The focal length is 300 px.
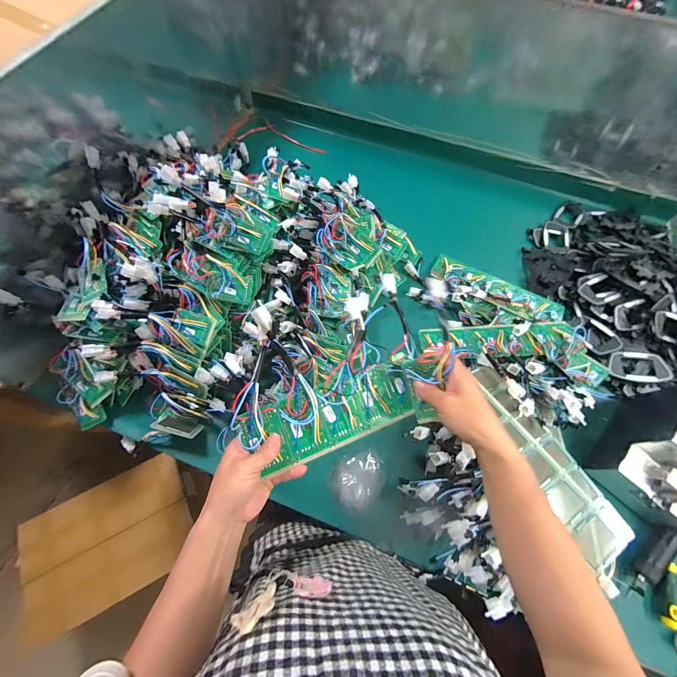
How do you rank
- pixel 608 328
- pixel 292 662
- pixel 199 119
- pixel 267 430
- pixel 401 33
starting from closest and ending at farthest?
pixel 292 662
pixel 267 430
pixel 608 328
pixel 199 119
pixel 401 33

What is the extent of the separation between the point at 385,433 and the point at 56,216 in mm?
730

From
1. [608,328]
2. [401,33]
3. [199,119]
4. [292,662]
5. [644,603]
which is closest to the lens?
[292,662]

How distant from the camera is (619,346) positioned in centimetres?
61.6

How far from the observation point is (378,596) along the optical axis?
0.297 meters

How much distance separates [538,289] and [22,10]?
1.333m

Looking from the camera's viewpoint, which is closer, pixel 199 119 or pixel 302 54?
pixel 199 119

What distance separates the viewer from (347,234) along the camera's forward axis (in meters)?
0.602

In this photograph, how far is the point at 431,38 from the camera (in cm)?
87.4

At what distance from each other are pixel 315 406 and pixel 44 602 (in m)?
1.252

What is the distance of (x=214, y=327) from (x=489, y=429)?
0.450m

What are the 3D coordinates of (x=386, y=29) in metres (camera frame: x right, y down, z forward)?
(0.153, -0.983, 0.954)

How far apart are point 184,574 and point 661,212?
121.6 centimetres

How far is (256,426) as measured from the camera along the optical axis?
0.348 m

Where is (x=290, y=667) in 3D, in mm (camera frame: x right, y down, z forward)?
(-33, 228, 208)

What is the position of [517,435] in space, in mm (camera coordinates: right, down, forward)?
(278, 151, 467)

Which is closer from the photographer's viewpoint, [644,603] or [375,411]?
[375,411]

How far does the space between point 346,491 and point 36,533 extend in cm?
108.9

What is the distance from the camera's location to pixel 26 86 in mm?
563

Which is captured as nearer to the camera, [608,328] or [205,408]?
[205,408]

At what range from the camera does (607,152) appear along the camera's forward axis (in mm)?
840

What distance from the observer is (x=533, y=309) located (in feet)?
2.157

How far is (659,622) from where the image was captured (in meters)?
0.458
